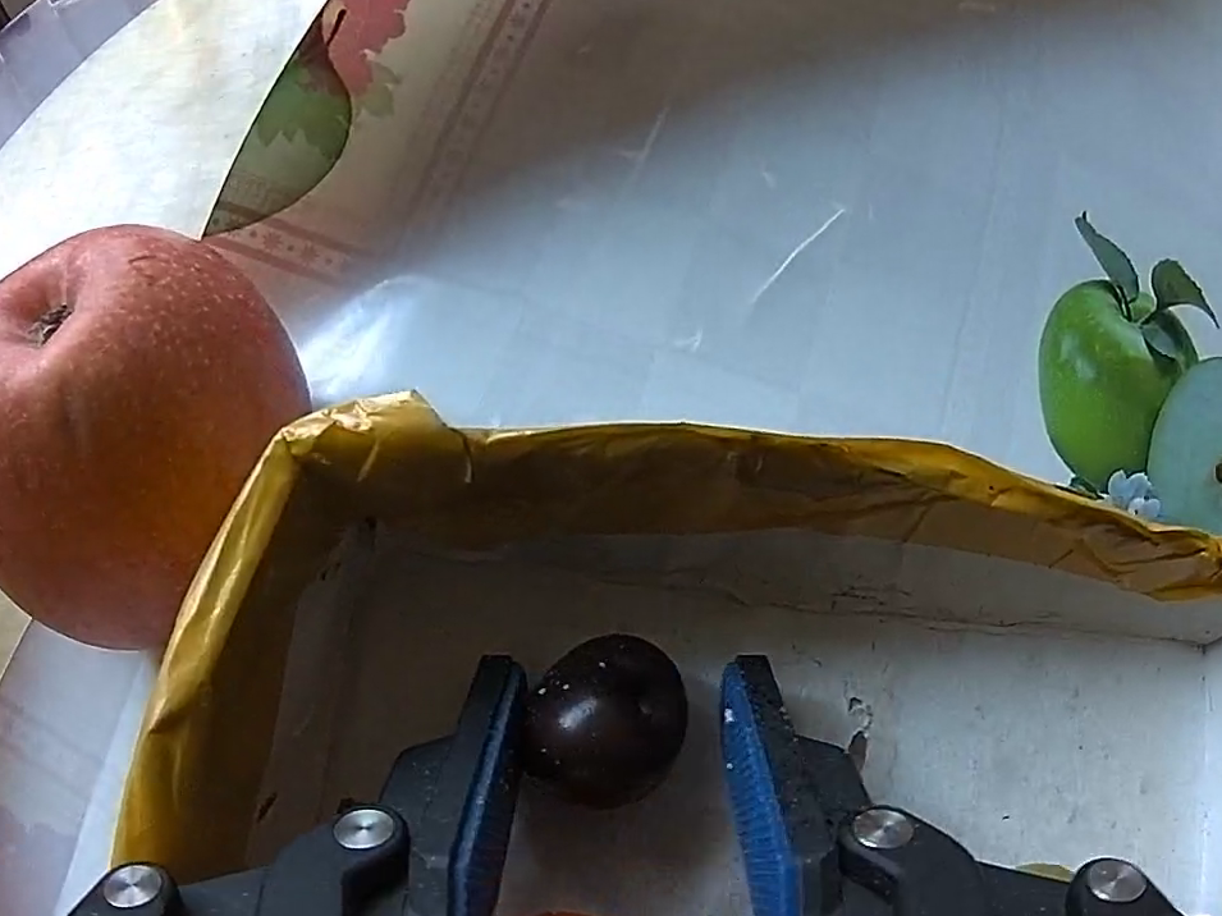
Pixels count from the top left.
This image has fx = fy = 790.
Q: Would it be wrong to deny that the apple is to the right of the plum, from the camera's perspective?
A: No.
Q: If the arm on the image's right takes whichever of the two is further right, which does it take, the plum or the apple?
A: The plum.
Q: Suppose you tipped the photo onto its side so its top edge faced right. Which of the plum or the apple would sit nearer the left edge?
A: The plum.
